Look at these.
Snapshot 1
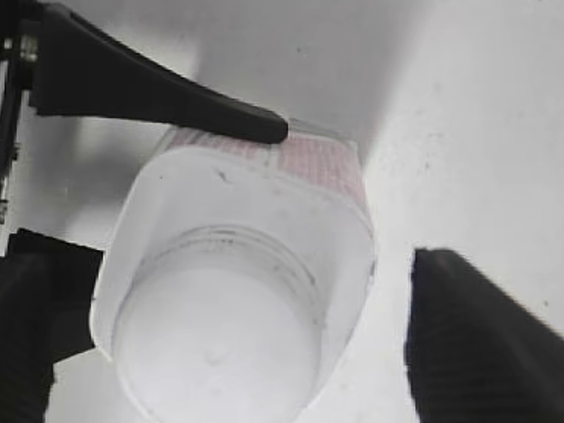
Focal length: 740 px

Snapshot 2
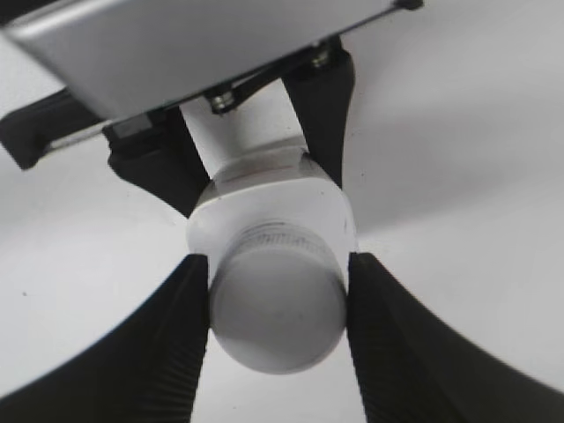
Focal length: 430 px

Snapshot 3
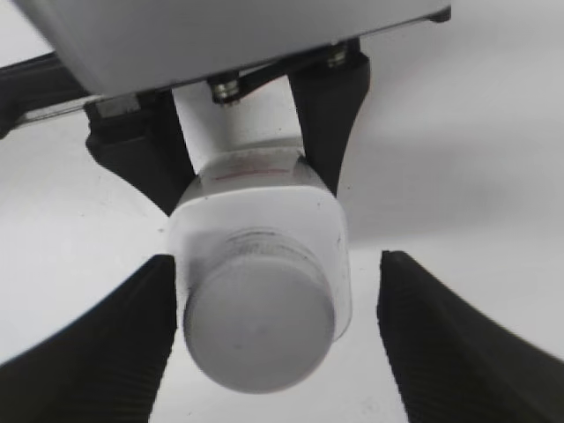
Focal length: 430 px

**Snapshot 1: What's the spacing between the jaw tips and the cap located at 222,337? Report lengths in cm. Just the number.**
1.5

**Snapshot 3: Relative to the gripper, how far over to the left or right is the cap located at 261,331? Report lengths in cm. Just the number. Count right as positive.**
-0.5

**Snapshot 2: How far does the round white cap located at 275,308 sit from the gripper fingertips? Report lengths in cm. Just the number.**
0.8

